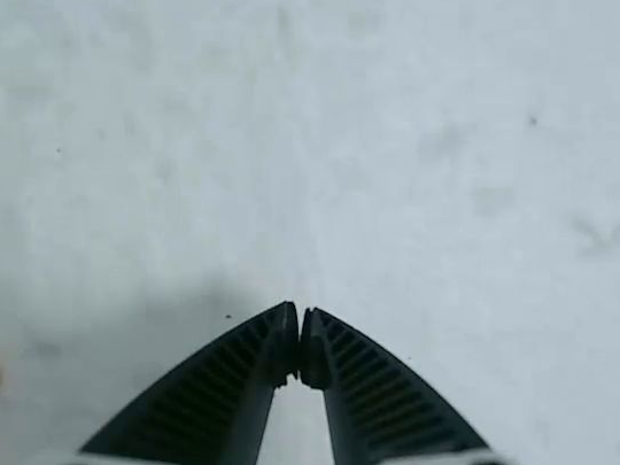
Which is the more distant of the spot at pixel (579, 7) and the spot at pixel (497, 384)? The spot at pixel (579, 7), it's more distant.
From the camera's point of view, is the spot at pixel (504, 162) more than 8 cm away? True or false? true
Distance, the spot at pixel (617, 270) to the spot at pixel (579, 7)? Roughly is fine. roughly 10 cm
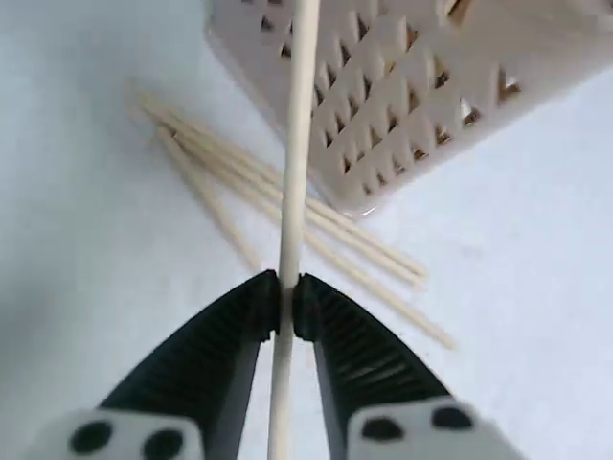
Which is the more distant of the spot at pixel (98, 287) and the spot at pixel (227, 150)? The spot at pixel (227, 150), it's more distant.
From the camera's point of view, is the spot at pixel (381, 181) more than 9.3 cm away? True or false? true
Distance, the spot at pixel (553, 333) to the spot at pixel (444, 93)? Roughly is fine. roughly 19 cm
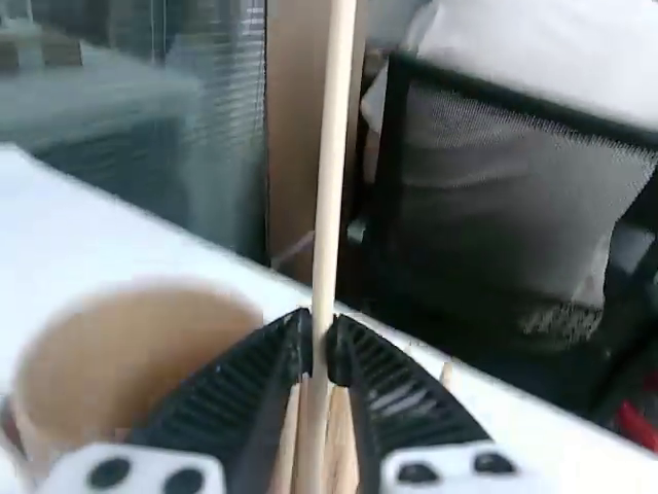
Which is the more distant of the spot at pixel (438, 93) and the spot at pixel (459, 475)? The spot at pixel (438, 93), it's more distant.
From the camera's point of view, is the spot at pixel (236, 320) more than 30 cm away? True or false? false
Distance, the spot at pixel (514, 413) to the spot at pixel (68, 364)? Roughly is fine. roughly 33 cm
